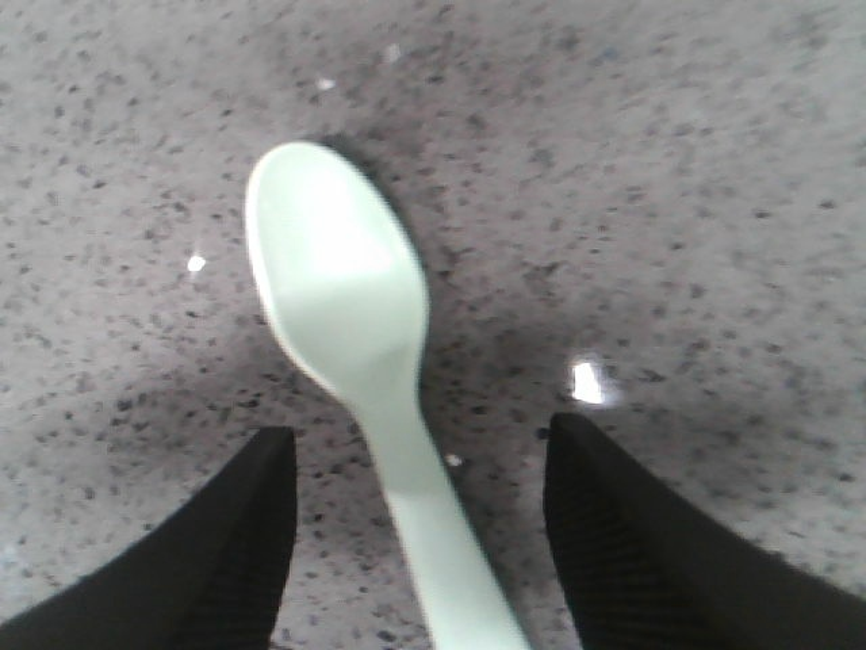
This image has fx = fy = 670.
the spoon at (345,285) left or right of hand = Left.
